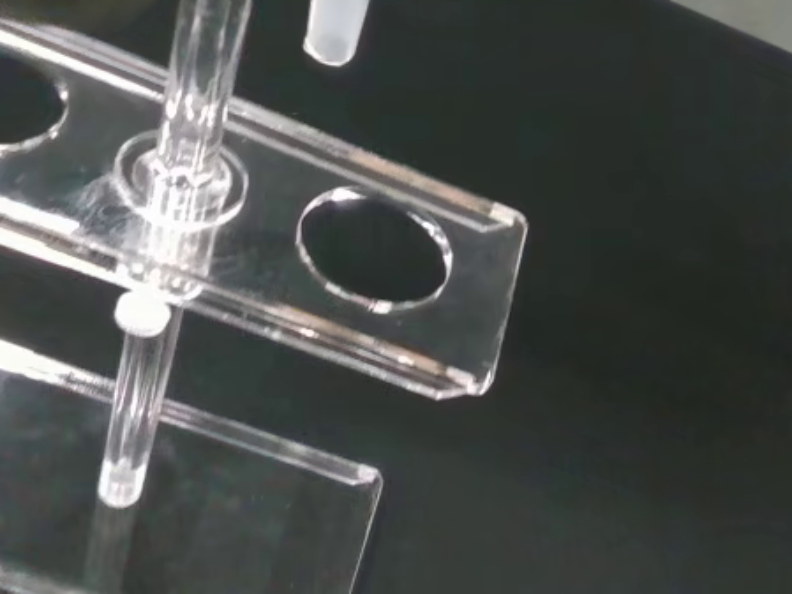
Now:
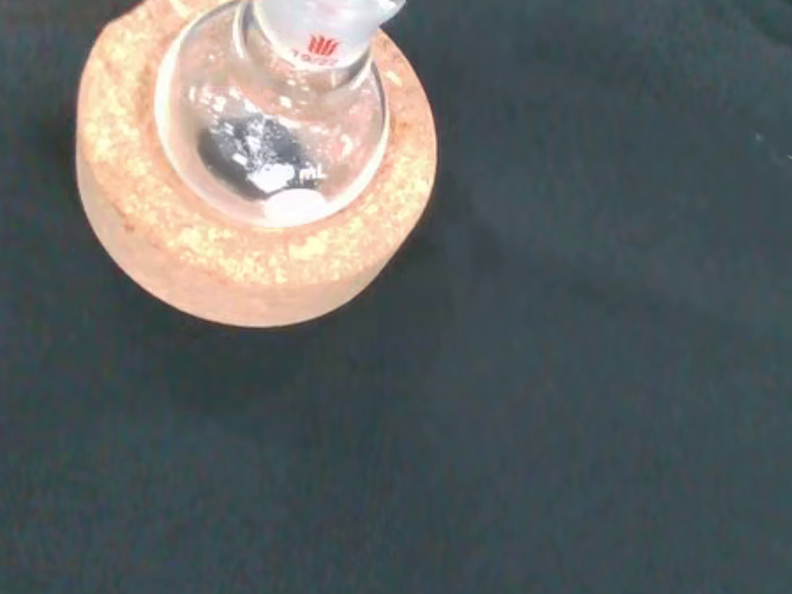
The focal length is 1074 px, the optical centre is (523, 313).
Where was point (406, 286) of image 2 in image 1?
out of view
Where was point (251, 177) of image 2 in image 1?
out of view
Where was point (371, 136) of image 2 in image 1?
out of view
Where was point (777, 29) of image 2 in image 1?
out of view
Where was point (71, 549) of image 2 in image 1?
out of view
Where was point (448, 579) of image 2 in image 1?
out of view
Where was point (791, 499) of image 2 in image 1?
out of view
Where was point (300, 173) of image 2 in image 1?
out of view
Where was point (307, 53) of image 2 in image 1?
out of view
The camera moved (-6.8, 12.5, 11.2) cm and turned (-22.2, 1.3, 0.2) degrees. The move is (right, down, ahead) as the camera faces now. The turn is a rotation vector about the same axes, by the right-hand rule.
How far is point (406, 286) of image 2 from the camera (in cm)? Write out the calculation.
In image 1: out of view, so can't triangulate
Depth ≈ 27.4 cm
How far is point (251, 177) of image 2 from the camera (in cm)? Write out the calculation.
In image 1: out of view, so can't triangulate
Depth ≈ 22.7 cm
